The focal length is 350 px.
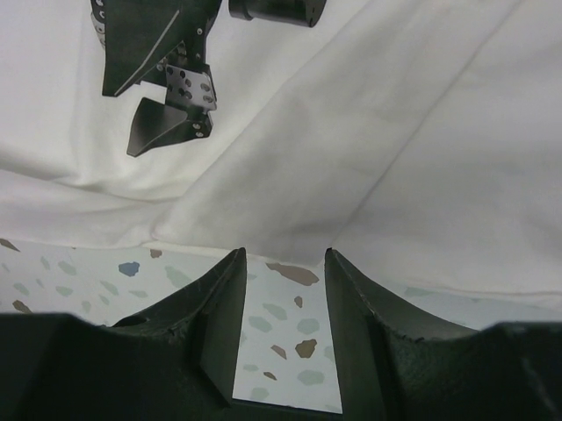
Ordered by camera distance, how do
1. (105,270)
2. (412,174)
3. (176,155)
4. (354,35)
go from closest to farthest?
(354,35), (412,174), (176,155), (105,270)

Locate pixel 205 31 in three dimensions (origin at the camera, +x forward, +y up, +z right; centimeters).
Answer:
(14.4, 7.8, -3.5)

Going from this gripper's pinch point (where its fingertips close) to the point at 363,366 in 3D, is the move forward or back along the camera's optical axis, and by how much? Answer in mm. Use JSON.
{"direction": "back", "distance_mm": 75}

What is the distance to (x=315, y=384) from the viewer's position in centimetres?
23.5

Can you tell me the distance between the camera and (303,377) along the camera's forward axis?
23.5 centimetres

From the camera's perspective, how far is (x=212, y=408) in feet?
0.281

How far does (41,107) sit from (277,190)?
136 millimetres

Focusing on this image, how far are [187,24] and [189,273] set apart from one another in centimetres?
13.9

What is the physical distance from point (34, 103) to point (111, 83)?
5.5 centimetres

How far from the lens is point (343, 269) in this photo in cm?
11.4

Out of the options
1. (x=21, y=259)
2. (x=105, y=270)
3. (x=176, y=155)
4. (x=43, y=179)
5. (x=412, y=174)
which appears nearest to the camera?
(x=412, y=174)

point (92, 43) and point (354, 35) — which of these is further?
point (92, 43)

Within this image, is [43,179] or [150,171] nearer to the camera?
[150,171]

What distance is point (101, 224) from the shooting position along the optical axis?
0.212m

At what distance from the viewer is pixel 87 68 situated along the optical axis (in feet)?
0.545

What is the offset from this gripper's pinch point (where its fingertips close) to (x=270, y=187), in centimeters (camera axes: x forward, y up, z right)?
(2.2, 3.2, -0.8)

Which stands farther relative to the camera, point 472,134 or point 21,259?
point 21,259

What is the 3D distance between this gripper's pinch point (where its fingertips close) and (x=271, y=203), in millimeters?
36

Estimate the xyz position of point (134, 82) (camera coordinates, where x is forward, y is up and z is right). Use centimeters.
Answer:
(16.3, 6.4, -7.3)

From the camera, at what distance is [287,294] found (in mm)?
203

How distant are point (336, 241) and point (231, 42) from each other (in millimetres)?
105

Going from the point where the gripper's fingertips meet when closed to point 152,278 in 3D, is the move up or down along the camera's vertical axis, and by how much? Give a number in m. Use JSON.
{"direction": "down", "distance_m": 0.024}

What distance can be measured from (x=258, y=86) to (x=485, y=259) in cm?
13.1

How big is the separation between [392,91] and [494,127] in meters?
0.042

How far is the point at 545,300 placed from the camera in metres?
0.162

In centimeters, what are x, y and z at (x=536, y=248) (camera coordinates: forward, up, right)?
(15.1, -1.4, 11.0)

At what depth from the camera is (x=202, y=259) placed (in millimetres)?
208
